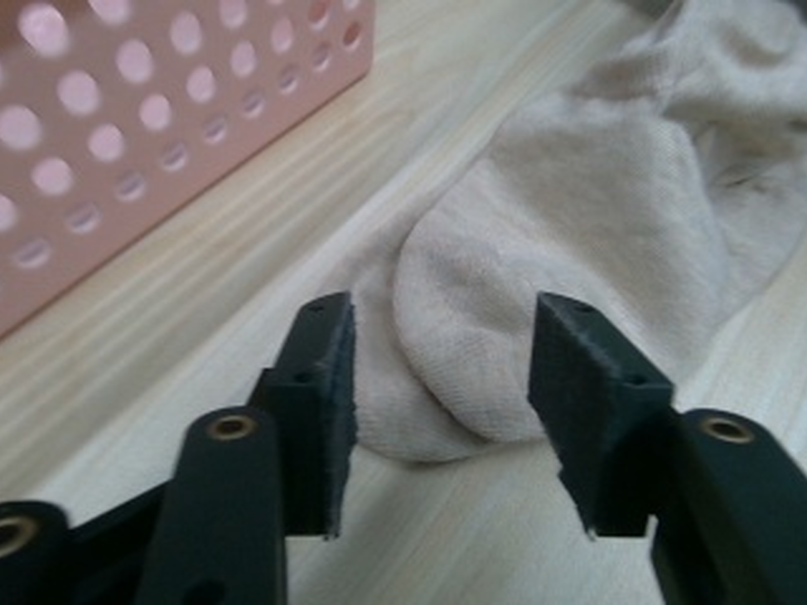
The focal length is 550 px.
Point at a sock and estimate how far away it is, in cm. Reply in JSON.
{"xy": [566, 238], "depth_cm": 16.0}
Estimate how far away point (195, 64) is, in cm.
14.2
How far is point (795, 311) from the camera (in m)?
0.165
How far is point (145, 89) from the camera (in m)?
0.135
